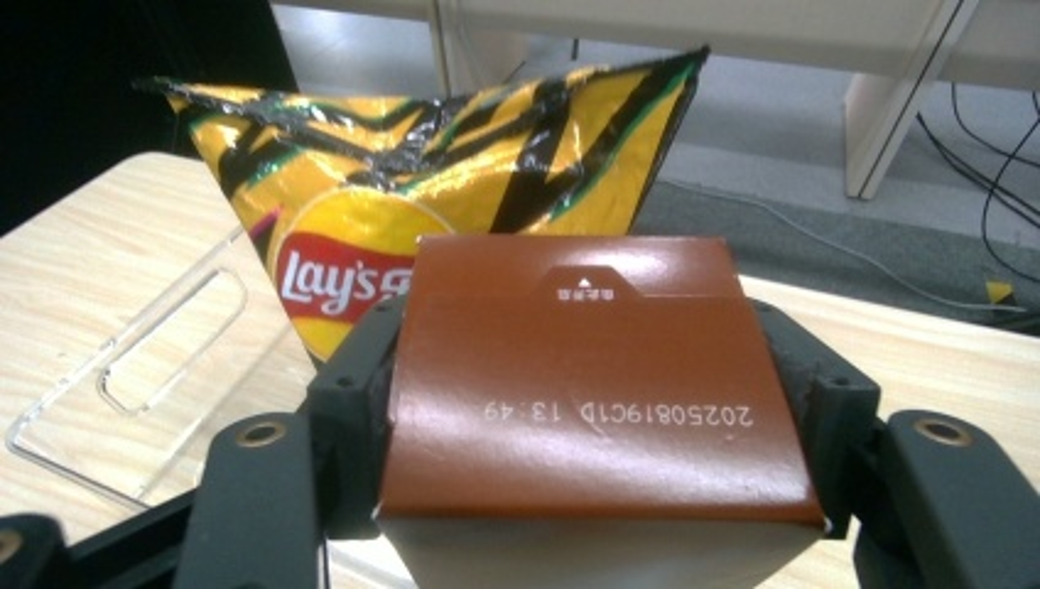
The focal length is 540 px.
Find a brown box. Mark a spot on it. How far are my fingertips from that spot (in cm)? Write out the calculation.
Where the fingertips would meet: at (561, 326), depth ≈ 11.2 cm
Brown box: at (597, 465), depth ≈ 6.8 cm
Forward = object depth − fingertip depth = 6.8 − 11.2 = -4.4 cm
Right of the fingertips ≈ 0.1 cm
Down from the fingertips ≈ 1.5 cm
Total distance = √(forward² + right² + down²) = √((-4.4)² + 0.1² + 1.5²) = 4.6 cm
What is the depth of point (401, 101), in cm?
16.6
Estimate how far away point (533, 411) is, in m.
0.073
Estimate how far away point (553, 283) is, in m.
0.090
